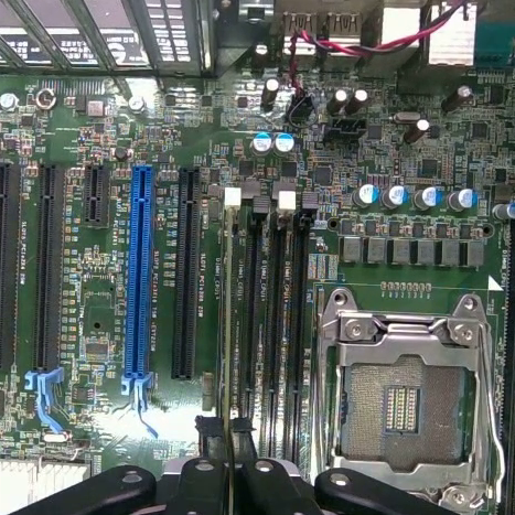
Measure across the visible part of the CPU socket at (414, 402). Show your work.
True span ≈ 7.7 cm
Endpoints: (312, 397), (494, 406)
Span in pixels = sqrt((494 - 312)^2 + (406 - 397)^2) = 182 px
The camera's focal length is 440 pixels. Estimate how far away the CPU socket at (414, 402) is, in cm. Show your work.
Distance = focal length * true span / span in pixels = 440 * 7.7 / 182 = 18.6 cm
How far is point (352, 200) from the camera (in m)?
0.190
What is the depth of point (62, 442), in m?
0.195
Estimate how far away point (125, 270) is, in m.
0.194
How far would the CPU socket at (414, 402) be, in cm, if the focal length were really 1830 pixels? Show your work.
Distance = focal length * true span / span in pixels = 1830 * 7.7 / 182 = 77.4 cm
